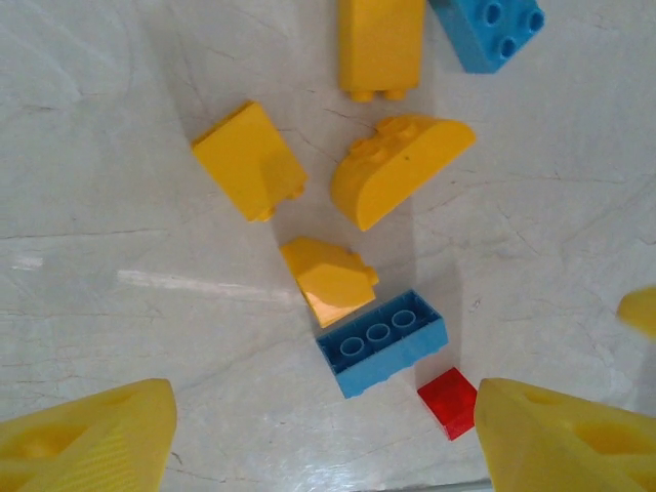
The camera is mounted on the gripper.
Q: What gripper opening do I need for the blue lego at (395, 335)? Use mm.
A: 36 mm
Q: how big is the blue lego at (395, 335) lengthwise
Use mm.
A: 63 mm
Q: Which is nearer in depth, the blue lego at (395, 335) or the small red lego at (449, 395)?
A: the blue lego
